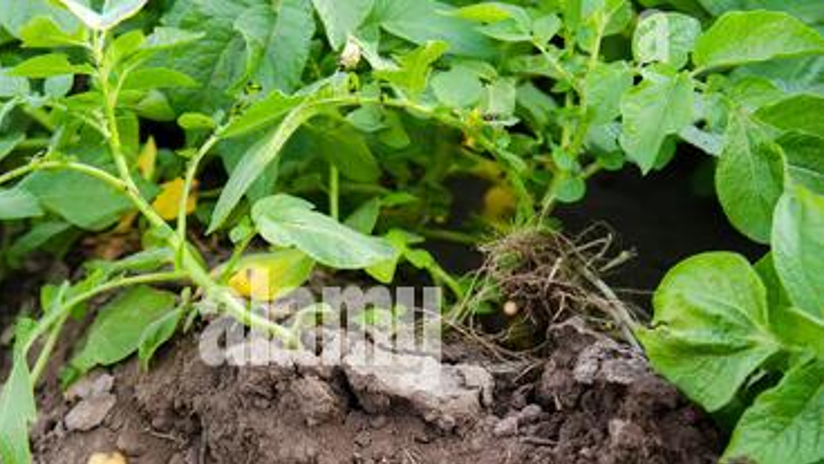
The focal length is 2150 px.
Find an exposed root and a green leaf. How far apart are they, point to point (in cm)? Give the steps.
Exposed root: pixel (549, 285), depth ≈ 129.9 cm
Green leaf: pixel (710, 328), depth ≈ 114.1 cm
Offset across the image ≈ 7.4 cm
Depth offset = 129.9 - 114.1 = 15.8 cm
Straight-line distance = sqrt(offset across the image^2 + depth offset^2) = sqrt(7.4^2 + 15.8^2) = 17.4 cm
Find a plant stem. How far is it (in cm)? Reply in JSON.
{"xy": [164, 227], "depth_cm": 123.6}
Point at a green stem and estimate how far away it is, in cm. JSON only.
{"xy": [581, 124], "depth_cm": 128.6}
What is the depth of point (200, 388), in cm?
127.4
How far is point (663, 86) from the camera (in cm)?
120.7
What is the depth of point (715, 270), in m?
1.15
